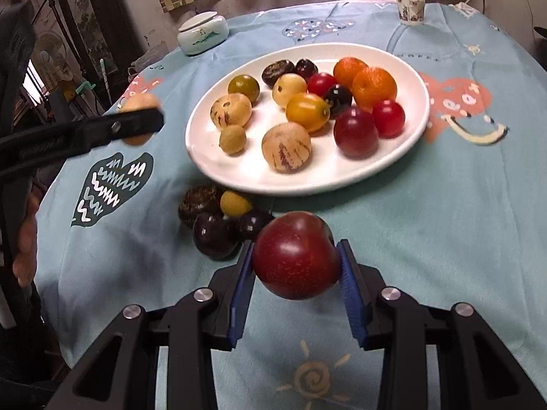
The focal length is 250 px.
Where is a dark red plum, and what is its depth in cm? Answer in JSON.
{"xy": [297, 254], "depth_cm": 10.0}
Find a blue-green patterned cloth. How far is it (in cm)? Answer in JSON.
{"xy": [485, 211], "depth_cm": 15.5}
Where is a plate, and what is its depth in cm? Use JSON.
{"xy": [342, 178], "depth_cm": 16.5}
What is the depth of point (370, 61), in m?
0.28
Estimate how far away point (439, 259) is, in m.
0.14
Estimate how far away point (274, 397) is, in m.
0.11
